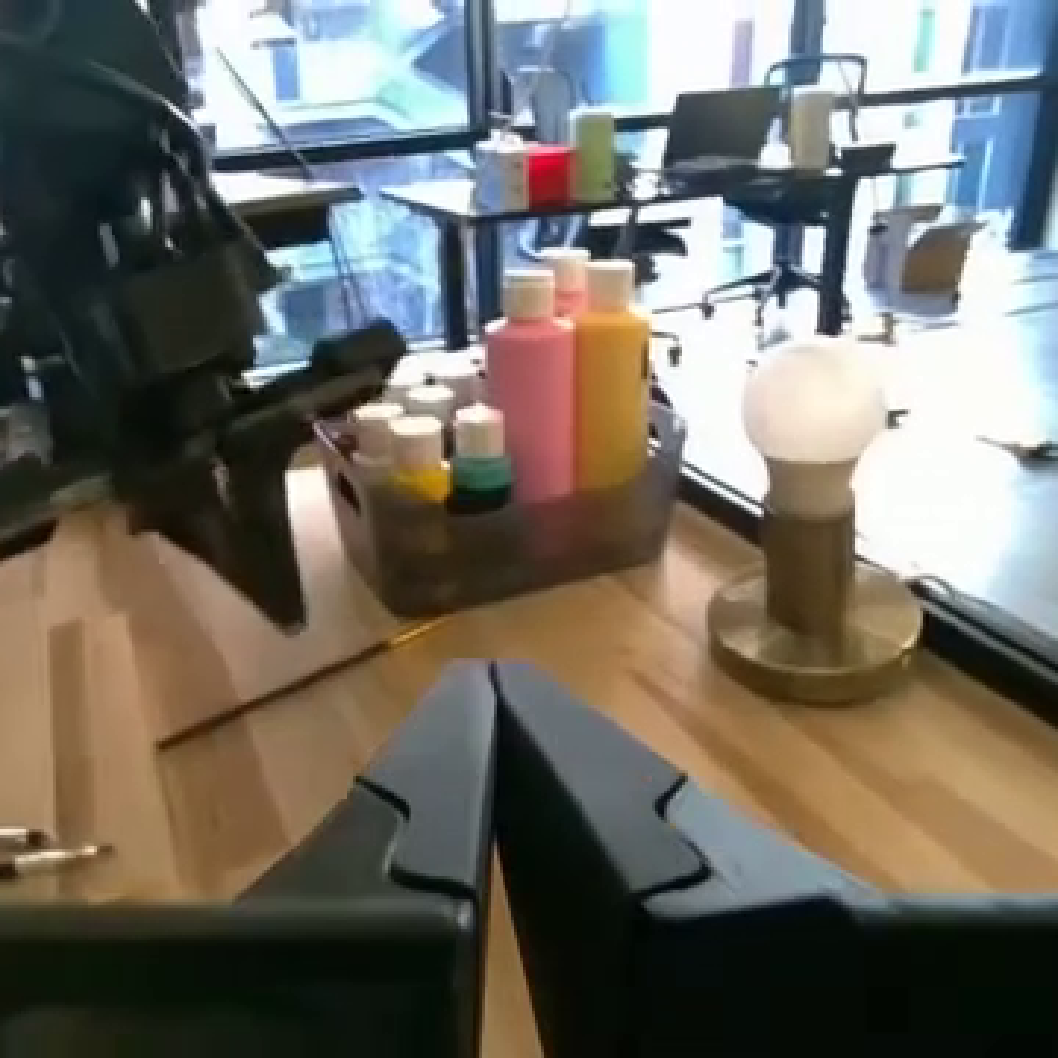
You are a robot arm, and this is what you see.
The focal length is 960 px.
For reaching the white ball lamp, does the yellow bottle at column 612, row 324 go up or down in the picture?

down

Hey, how would you shift the pink bottle at column 527, row 339 so it ends up where the white ball lamp at column 815, row 621 is? Use the camera's left/right, up/down and forward/back. Give it in mm. Count left and down and forward as positive.

(-125, 144, -71)

Is a gripper opening of 82 mm wide enough to fit around the pink bottle at column 527, row 339? True or false?

True

